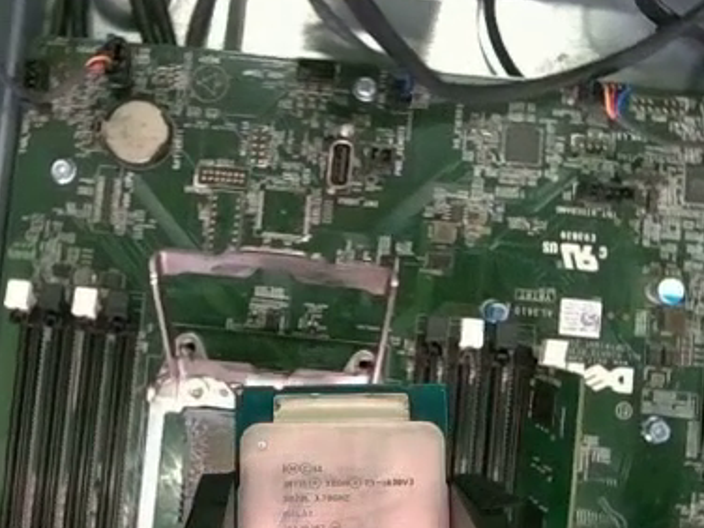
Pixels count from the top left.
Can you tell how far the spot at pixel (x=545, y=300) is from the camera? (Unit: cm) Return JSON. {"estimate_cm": 24.1}
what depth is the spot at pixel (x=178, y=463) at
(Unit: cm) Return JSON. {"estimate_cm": 23.2}
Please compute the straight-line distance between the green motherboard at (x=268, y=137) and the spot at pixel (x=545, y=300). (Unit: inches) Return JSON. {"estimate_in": 4.0}
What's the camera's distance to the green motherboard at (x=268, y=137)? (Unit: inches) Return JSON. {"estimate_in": 9.3}
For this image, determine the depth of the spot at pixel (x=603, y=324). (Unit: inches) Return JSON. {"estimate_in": 9.5}
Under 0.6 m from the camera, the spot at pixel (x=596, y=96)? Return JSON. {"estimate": true}
